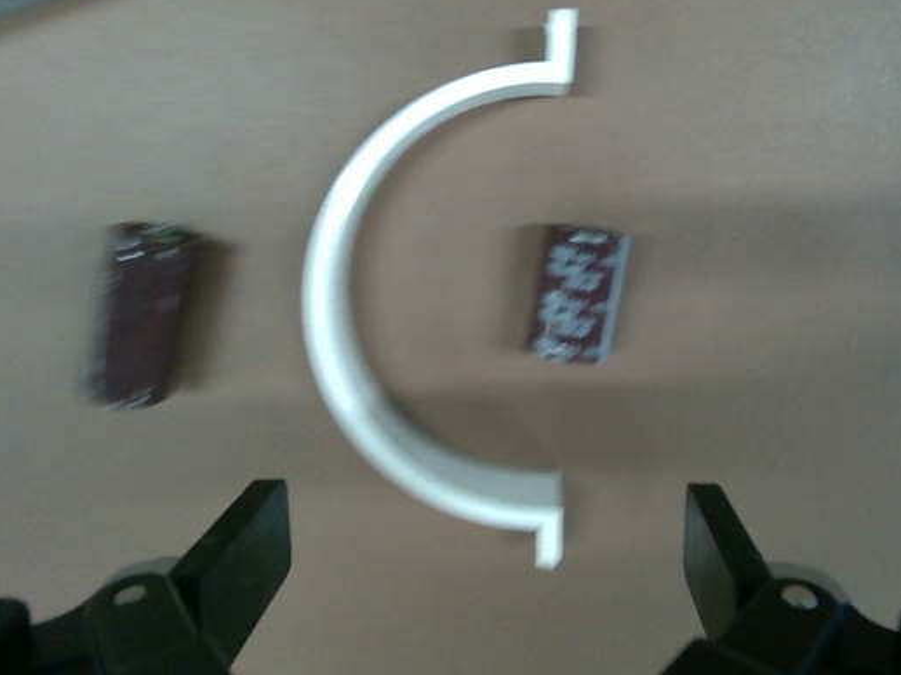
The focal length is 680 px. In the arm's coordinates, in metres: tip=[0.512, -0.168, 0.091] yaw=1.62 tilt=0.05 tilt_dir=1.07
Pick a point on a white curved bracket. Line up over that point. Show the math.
White curved bracket: at (329, 286)
Spot straight below the gripper: (492, 394)
Error right in the image ≈ -0.056 m
Error up in the image ≈ 0.047 m
Image right, in the arm's axes = (cos(yaw), sin(yaw)) = (cos(1.62), sin(1.62)) = (-0.049, 0.999)
Image up, in the arm's axes = (-sin(yaw), cos(yaw)) = (-0.999, -0.049)
Move = error right × image right + error up × image up = -0.056 × (-0.049, 0.999) + 0.047 × (-0.999, -0.049) = (-0.044, -0.058) m
Target = tip + move = (0.512, -0.168) + (-0.044, -0.058) = (0.468, -0.226) m
Distance to move = √((-0.044)² + (-0.058)²) = 0.073 m
Lined up to begin with (within 0.02 m)? 0.073 ≥ 0.02, so no
